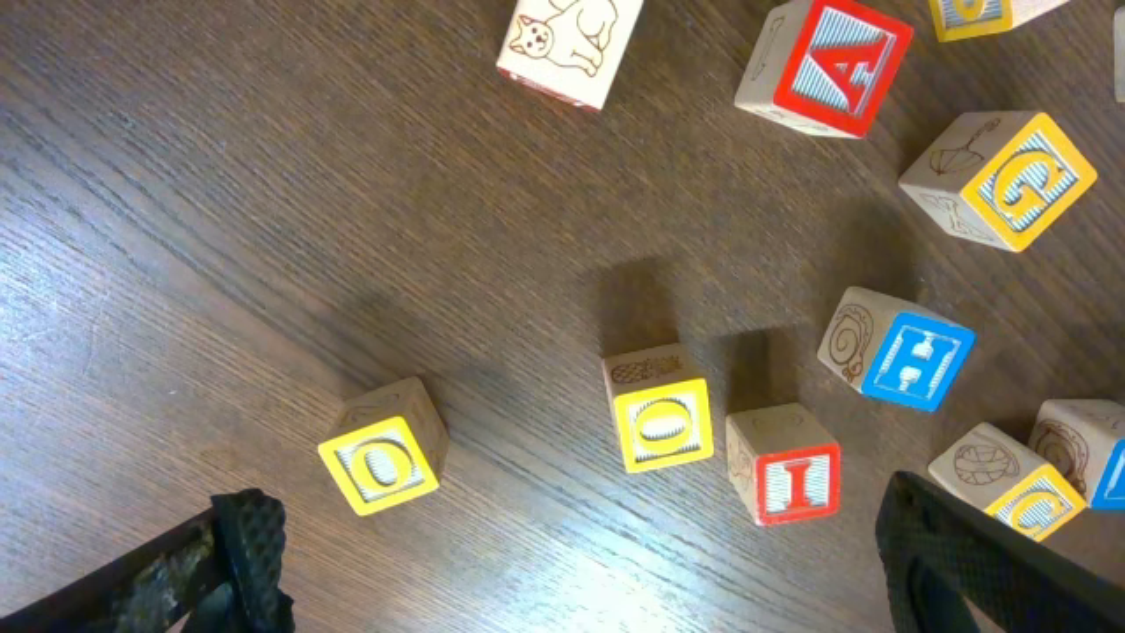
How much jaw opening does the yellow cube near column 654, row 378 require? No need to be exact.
31 mm
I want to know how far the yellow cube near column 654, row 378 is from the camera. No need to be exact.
188 mm
